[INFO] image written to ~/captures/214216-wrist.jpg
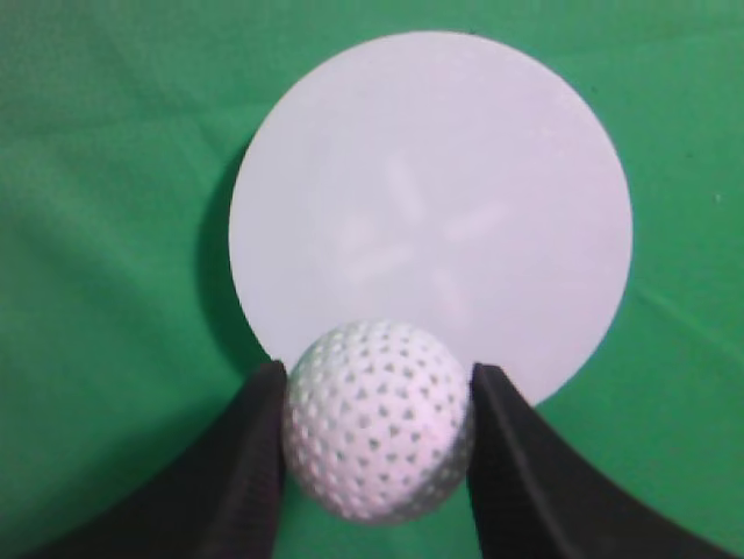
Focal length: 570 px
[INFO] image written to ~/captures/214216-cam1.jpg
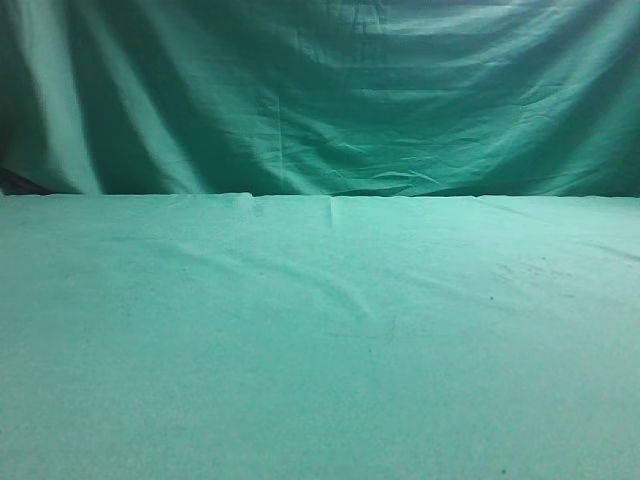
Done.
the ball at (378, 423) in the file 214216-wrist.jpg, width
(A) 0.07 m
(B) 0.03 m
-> (B)
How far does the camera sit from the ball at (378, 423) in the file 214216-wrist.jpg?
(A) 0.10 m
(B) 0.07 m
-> (A)
